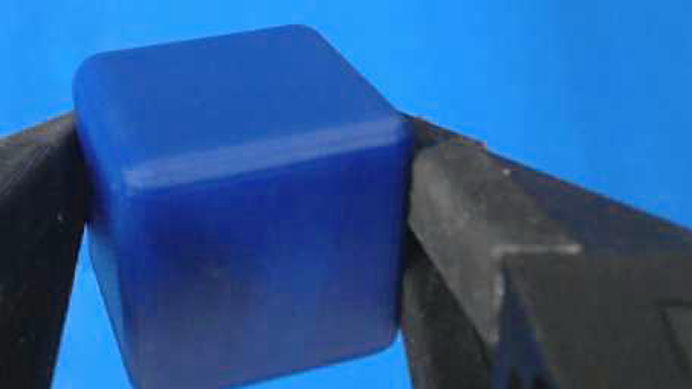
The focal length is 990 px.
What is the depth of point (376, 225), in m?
0.13
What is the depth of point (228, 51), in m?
0.15
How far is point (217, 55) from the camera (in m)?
0.15
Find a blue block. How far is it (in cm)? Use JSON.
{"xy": [248, 160], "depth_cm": 12.0}
